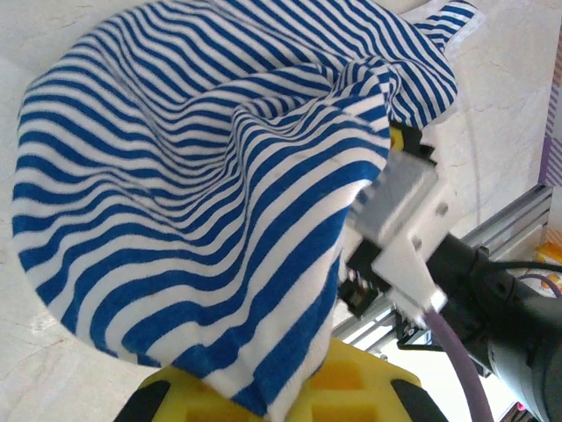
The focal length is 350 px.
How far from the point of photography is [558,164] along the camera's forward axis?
1.930 feet

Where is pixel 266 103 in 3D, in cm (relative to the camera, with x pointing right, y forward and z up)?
(-0.6, 23.4, 7.4)

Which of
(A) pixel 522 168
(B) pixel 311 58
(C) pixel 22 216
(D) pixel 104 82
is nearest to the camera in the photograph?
(C) pixel 22 216

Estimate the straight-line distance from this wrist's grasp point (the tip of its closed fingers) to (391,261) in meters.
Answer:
0.07

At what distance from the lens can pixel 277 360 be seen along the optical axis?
0.229 ft

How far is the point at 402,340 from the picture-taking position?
1.540ft

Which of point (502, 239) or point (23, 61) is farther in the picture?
point (502, 239)

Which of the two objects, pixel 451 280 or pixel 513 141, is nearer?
pixel 451 280

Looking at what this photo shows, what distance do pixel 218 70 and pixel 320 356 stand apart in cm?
21.0

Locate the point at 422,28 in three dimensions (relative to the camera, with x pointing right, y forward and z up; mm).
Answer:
(141, 327, 176)

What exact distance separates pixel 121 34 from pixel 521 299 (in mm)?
270

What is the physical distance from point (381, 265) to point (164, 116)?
0.16 metres

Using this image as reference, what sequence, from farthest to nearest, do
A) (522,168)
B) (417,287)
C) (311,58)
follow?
1. (522,168)
2. (311,58)
3. (417,287)

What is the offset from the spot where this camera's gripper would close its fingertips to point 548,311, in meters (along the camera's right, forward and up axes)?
(0.124, 0.063, -0.010)

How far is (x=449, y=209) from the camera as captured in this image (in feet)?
0.51

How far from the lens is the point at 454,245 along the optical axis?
20.8 centimetres

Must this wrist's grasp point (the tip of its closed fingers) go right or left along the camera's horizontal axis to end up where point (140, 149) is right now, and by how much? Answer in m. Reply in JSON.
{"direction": "left", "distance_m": 0.084}

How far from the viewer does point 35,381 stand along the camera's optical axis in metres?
0.23

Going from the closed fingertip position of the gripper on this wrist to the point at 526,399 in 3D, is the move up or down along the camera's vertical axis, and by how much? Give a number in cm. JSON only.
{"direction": "down", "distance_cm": 4.4}

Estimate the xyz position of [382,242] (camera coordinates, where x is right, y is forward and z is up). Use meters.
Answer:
(0.045, 0.145, -0.013)

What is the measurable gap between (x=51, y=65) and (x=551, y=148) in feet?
2.36

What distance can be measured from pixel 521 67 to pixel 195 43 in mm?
444

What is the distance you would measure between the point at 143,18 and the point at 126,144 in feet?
0.25

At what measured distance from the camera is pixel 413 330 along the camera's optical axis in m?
0.47

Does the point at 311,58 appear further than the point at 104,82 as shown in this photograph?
Yes

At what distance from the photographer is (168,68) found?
0.22 m

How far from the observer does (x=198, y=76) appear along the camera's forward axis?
0.23 m
